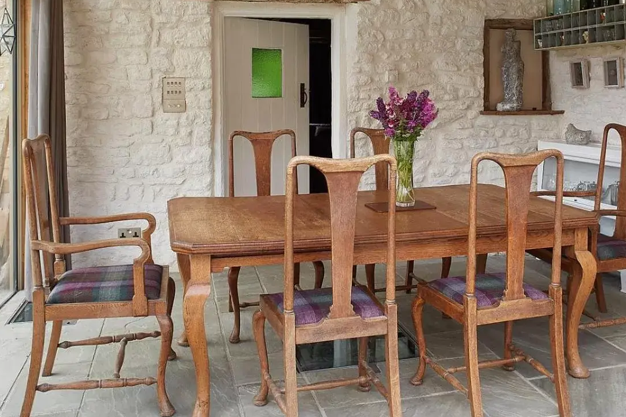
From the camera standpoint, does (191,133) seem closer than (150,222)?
No

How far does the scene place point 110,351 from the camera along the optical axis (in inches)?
143

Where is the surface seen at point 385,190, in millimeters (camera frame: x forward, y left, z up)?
(3824, -398, 98)

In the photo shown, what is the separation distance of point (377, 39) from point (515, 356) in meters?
3.05

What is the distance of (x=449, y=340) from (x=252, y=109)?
280 cm

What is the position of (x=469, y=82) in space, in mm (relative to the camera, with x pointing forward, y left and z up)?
(5650, -1285, 1039)

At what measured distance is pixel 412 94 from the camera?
10.0 ft

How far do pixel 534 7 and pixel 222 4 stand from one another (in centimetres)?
258

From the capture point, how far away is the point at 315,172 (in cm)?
829

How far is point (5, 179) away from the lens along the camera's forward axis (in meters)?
4.53

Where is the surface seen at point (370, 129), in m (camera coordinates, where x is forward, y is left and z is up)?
(4.19, -0.35, 0.48)

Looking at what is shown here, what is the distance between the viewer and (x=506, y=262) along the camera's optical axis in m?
2.66

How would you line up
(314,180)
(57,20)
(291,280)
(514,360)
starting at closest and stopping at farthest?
(291,280) < (514,360) < (57,20) < (314,180)

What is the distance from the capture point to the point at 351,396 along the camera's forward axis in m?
3.04

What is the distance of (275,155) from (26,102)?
76.7 inches

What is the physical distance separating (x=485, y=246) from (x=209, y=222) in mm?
1166

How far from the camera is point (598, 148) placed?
4.96 meters

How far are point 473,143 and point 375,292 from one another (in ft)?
6.20

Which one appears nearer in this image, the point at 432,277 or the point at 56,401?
the point at 56,401

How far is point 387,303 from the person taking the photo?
261 centimetres

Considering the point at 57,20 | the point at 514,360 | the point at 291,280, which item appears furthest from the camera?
the point at 57,20

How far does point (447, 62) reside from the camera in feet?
18.3

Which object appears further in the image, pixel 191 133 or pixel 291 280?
pixel 191 133
